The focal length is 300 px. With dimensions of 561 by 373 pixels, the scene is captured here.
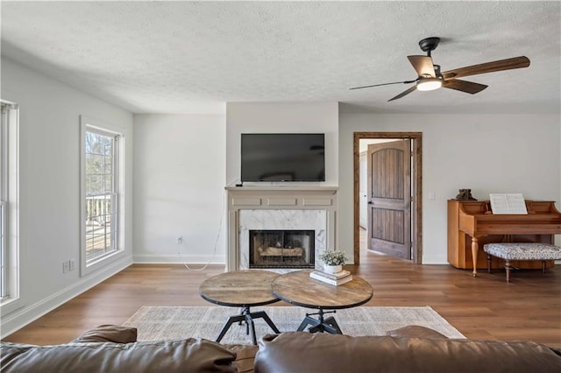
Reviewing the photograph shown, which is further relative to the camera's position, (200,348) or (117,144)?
(117,144)

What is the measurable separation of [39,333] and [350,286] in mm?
2651

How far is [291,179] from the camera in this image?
405 cm

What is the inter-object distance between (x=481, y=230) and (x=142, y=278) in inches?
180

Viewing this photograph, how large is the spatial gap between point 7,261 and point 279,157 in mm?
2964

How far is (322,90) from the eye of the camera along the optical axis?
3.49 meters

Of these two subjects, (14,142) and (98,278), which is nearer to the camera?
(14,142)

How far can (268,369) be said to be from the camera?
0.80 meters

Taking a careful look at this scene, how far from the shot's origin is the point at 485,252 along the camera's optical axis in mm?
4395

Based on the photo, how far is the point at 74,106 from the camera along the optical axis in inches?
136

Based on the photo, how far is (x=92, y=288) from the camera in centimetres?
368

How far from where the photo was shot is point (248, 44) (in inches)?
91.4

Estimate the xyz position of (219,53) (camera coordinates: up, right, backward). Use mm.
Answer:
(1098, -504, -2504)

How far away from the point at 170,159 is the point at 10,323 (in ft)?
9.13

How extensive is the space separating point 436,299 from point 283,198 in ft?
6.93

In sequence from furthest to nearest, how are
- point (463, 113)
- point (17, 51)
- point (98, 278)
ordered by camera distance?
point (463, 113) > point (98, 278) > point (17, 51)

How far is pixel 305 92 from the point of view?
140 inches

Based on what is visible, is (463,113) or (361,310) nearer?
(361,310)

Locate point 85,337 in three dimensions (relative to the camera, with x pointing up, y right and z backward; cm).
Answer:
(-66, -84, -131)

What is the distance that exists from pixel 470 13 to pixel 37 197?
12.7 feet

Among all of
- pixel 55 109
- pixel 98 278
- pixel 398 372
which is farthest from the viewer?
pixel 98 278

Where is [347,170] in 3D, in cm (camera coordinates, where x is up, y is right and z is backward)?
(26, 106, -477)

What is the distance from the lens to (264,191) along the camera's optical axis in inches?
157
